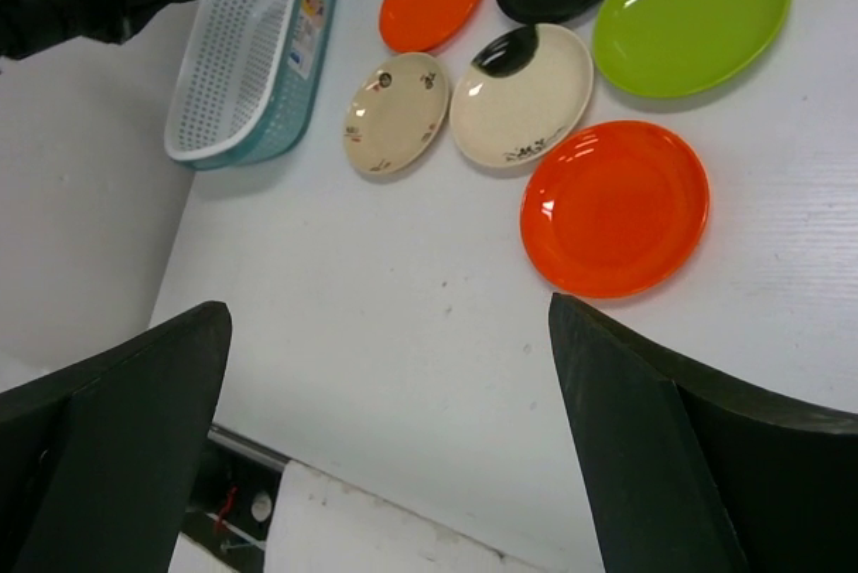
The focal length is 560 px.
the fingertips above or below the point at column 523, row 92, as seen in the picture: below
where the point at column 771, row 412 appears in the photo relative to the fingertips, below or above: below
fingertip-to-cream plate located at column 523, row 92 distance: 17.3 inches
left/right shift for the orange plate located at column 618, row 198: 6.9 inches right
